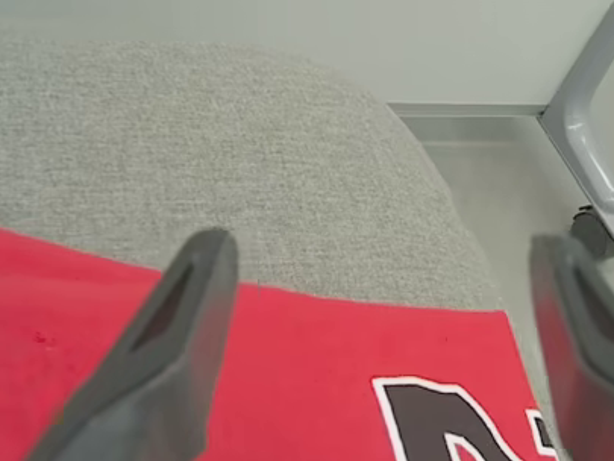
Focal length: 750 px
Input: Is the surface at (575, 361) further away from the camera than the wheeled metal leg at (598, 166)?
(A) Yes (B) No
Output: B
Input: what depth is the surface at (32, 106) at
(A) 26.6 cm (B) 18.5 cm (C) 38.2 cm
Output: A
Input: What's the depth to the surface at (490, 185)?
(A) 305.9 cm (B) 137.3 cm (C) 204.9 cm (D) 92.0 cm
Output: D
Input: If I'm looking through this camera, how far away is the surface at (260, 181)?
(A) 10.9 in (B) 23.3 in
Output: A
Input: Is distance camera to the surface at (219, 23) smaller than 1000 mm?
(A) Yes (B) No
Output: A
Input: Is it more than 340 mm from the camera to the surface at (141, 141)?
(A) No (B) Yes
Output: A
